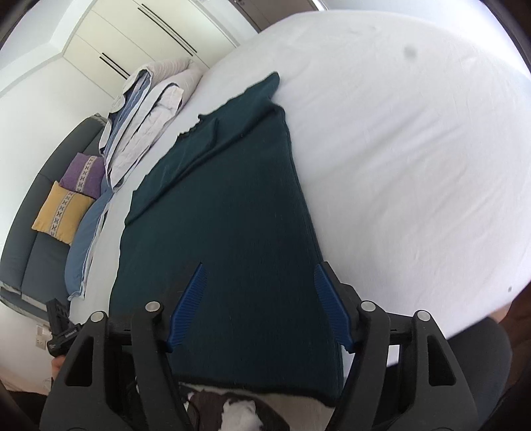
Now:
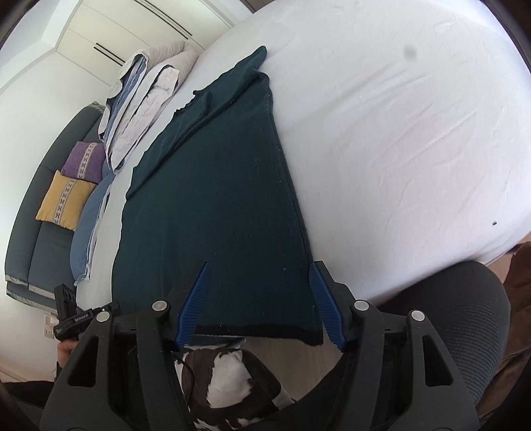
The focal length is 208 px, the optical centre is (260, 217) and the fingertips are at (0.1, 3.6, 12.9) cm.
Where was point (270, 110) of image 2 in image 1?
[290, 154]
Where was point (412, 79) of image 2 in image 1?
[445, 131]
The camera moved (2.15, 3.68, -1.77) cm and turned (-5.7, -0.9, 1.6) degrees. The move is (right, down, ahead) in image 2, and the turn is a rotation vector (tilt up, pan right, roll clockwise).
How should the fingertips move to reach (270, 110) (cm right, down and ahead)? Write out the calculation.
In image 1: (290, 154)
Lens distortion: large, but it has little effect on this depth
Without the rotation = (290, 154) rotated by (5.7, 0.9, -1.6) degrees = (292, 130)
Shift in x = 292 - 270 = 22 px
Pixels from centre = 292 - 260 = 32 px
Depth = (focal length × move right - pixels from centre × move ahead) / shift = (208 × 2.15 - 32 × (-1.77)) / 22 = (447.2 - (-56.64)) / 22 = 503.84 / 22 = 22.9 cm
Right of the camera ≈ 1.2 cm
Down from the camera ≈ -13.0 cm
From the fingertips = (right, down, depth) - fingertips = (1.2, -13.0, 22.9) - (0.1, 3.6, 12.9) = (1.1, -16.6, 10.0) cm
Would the fingertips close on that exact spot? no
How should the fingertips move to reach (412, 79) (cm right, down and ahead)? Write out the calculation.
In image 1: (445, 131)
Lens distortion: too large to triangulate
Depth by eye ≈ 12.3 cm
Right of the camera ≈ 14.5 cm
Down from the camera ≈ -13.3 cm
From the fingertips = (right, down, depth) - fingertips = (14.5, -13.3, 12.3) - (0.1, 3.6, 12.9) = (14.4, -16.9, -0.6) cm
Would the fingertips close on that exact spot? no
